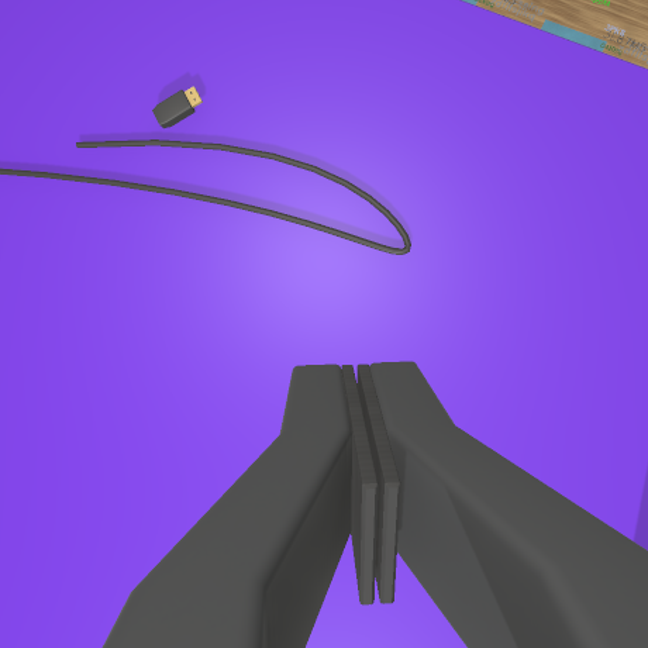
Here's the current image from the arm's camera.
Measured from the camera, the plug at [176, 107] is 15.1 inches away.
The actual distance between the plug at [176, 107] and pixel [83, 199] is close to 4.2 inches.
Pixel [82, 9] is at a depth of 16.0 inches.
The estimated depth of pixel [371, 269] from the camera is 14.6 inches.
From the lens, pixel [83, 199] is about 15.9 inches away.
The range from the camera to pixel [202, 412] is 15.3 inches.
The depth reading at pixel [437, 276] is 14.4 inches.
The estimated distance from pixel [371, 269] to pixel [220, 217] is 4.9 inches.
